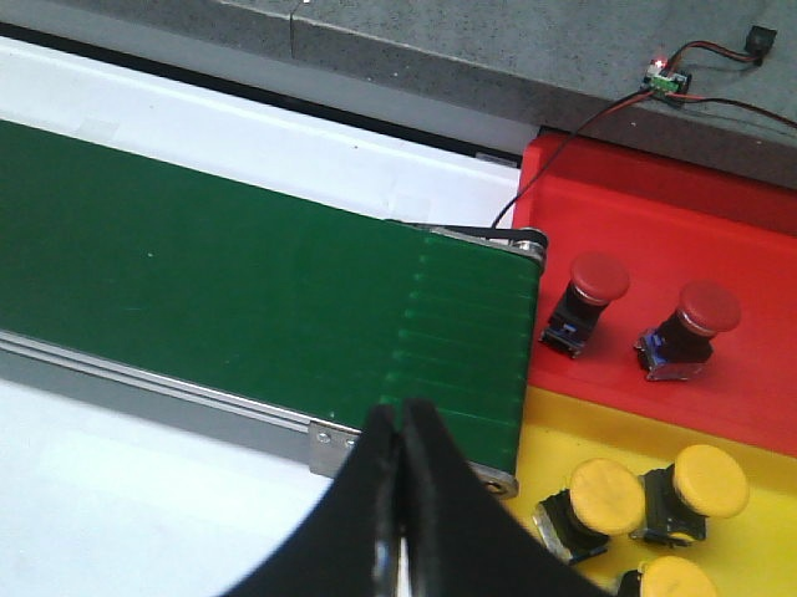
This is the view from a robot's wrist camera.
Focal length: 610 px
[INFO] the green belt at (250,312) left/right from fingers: left 88 millimeters
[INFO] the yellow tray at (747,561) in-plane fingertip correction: right 207 millimeters and down 214 millimeters
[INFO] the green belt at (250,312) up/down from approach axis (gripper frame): down 69 millimeters
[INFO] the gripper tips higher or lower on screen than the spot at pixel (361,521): higher
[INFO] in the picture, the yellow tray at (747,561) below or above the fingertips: below
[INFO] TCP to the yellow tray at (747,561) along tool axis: 192 millimeters
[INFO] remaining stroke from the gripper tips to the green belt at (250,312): 228 millimeters
